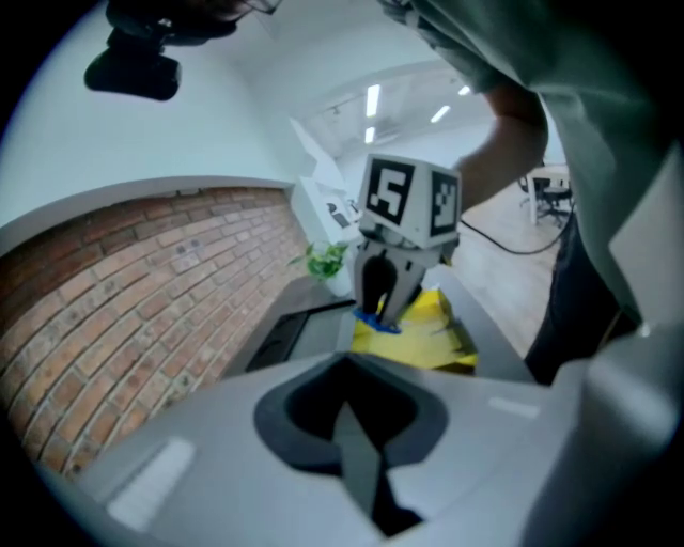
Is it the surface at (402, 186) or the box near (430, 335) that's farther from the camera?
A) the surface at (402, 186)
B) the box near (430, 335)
B
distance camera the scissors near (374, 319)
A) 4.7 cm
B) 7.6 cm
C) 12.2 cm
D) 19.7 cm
D
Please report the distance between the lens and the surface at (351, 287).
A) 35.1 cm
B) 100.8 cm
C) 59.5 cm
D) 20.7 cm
C
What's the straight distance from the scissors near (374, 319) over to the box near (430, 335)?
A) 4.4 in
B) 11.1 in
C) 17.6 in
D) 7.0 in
D
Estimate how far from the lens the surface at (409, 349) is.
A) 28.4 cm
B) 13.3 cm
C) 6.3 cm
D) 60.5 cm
A
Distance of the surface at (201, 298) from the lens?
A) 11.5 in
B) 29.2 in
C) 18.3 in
C
